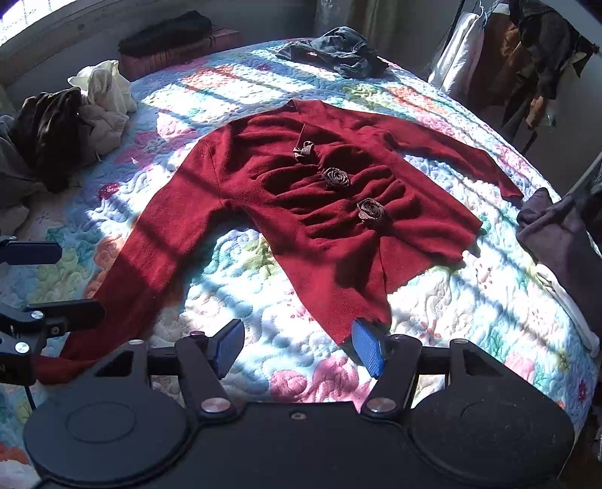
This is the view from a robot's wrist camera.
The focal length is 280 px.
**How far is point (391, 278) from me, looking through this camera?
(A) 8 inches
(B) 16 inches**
(B) 16 inches

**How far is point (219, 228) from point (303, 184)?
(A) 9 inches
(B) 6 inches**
(B) 6 inches

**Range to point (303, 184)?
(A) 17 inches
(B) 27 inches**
(A) 17 inches

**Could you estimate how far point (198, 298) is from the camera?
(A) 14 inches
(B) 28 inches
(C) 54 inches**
(A) 14 inches

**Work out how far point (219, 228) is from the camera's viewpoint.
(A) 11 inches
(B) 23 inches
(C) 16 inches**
(C) 16 inches

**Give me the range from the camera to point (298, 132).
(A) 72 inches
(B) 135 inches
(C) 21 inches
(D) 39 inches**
(C) 21 inches

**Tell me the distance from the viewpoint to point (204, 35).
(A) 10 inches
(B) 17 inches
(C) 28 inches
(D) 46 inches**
(C) 28 inches

